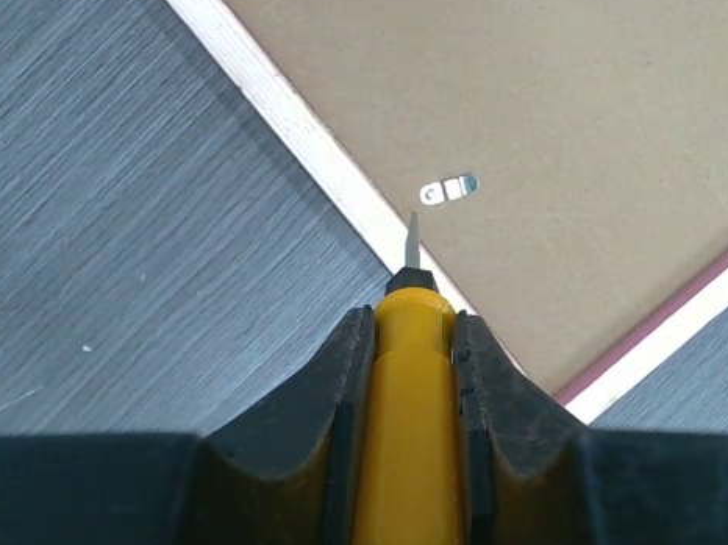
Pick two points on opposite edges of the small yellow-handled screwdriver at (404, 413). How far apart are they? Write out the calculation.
True span ~ 1.2 cm
Edge pixels: (366, 413), (456, 413)
Span in pixels = 456 - 366 = 90 px
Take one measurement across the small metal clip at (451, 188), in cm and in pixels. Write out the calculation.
True span ~ 2.4 cm
Edge pixels: (420, 196), (476, 182)
Span in pixels = sqrt((476 - 420)**2 + (196 - 182)**2) = 58 px
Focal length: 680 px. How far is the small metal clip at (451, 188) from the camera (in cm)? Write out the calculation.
Distance from the camera = focal length * true span / span in pixels = 680 * 2.4 / 58 = 28.1 cm
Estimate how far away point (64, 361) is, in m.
0.27
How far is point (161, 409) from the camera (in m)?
0.28
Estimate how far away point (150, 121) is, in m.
0.26
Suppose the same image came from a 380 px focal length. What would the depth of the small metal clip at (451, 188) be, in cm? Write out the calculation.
Distance from the camera = focal length * true span / span in pixels = 380 * 2.4 / 58 = 15.7 cm
